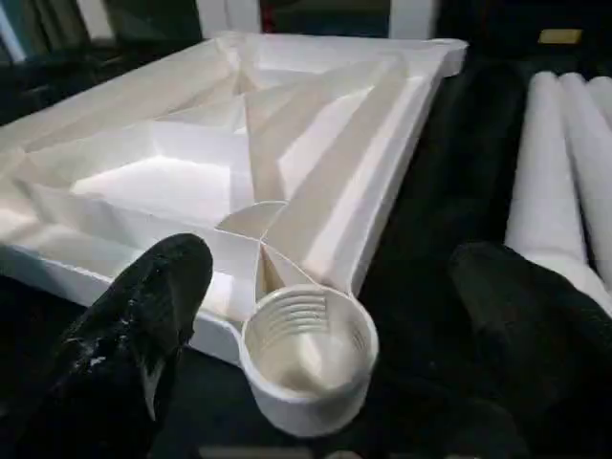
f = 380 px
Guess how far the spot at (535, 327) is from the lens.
60 mm

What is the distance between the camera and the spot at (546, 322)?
59 mm

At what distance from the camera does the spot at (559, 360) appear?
55 mm

